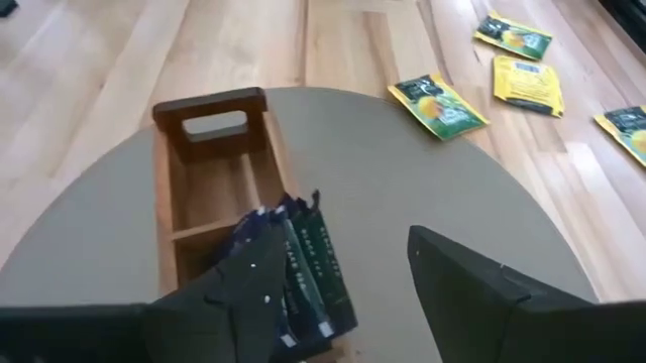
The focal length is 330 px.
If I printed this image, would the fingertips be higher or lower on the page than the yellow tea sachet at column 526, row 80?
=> lower
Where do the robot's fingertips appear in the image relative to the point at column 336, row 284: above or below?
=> above
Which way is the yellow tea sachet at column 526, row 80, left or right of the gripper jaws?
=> right
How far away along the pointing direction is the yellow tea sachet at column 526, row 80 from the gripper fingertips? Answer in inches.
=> 9.7 in
